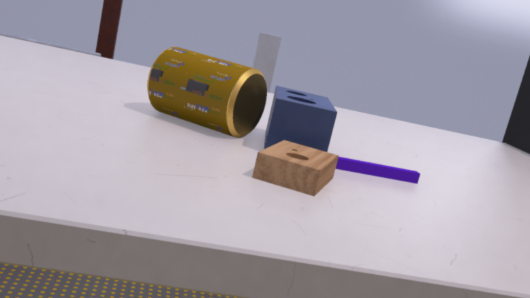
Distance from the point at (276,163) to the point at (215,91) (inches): 5.9 inches
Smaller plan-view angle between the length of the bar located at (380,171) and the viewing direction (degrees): 78 degrees
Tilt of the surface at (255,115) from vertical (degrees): 0 degrees
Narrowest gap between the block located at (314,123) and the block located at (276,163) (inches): 1.1 inches
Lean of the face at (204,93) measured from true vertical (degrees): 6 degrees
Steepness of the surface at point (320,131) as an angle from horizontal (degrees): 90 degrees
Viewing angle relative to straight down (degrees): 78 degrees
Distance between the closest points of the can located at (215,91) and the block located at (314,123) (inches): 0.3 inches
